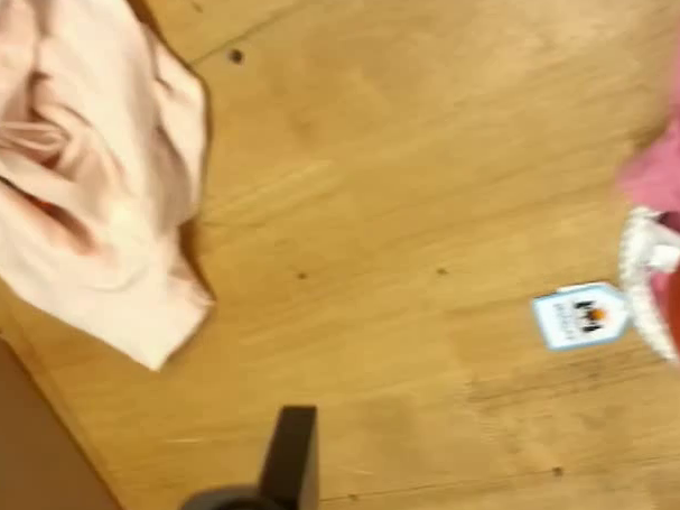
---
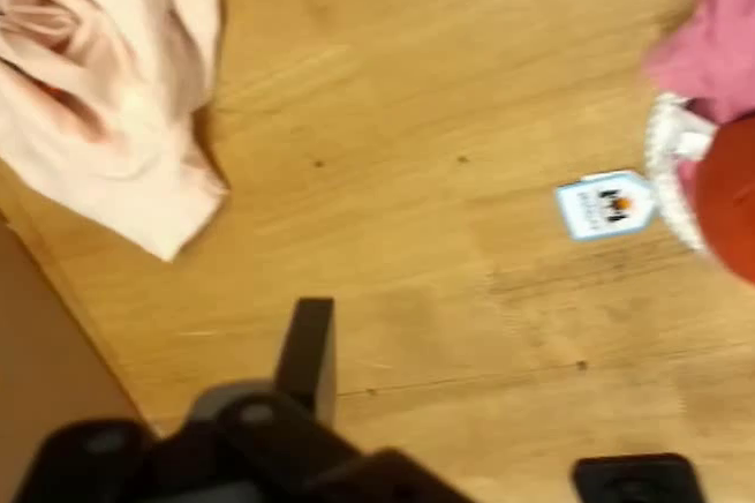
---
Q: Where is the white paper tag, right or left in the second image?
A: right
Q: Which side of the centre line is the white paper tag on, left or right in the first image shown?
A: right
